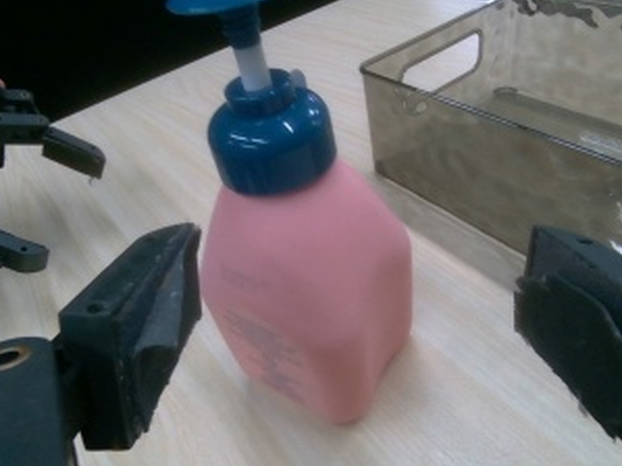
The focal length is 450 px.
Question: Would the tray near (x=564, y=109) sit on the right once the photo is rotated through 180 degrees?
Answer: No

Question: If the items were numbered upward starting from the bottom of the picture, which of the bottle near (x=306, y=271) or the blue pump cap near (x=271, y=132) gets the smaller number?
Answer: The bottle

Question: Which side of the image has the tray near (x=564, y=109) in it, left or right?
Answer: Right

Question: Sorting by position in the frame with the lowest in the image listed first, which of the blue pump cap near (x=271, y=132) or the bottle near (x=306, y=271) comes first?
Answer: The bottle

